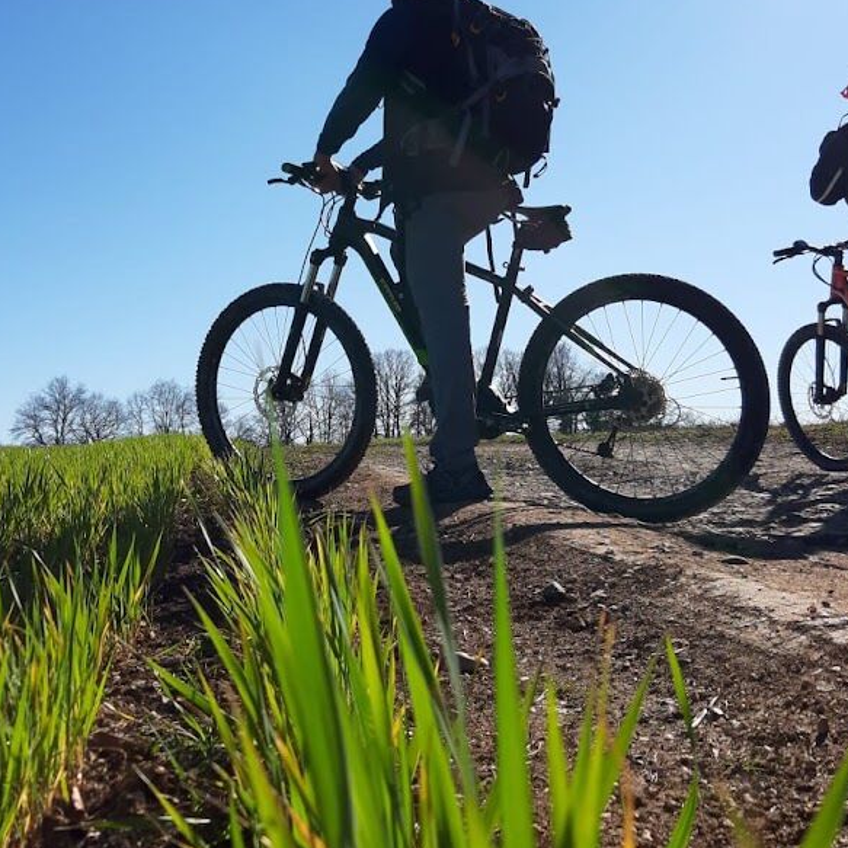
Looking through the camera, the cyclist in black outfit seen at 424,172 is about 2.98 m away.
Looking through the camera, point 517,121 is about 2.90 m away.
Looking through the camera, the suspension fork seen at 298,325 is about 3.55 m away.
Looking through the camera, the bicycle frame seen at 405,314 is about 3.37 m away.
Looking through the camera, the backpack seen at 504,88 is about 2.88 m away.
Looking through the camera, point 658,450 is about 3.03 m away.
